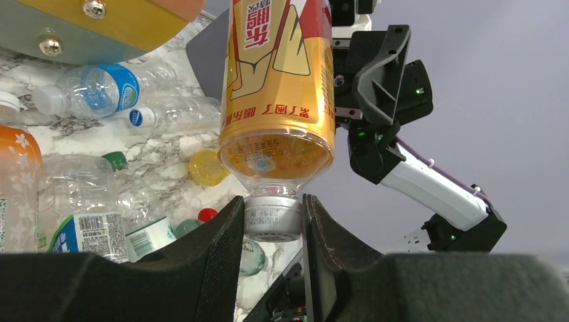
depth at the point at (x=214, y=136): 647 millimeters
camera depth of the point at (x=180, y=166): 518 millimeters
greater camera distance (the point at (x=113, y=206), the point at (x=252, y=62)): The point at (x=113, y=206)
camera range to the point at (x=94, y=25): 321 millimeters
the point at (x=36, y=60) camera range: 360 millimeters
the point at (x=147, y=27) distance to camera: 356 millimeters
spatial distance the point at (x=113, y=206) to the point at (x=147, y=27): 220 millimeters
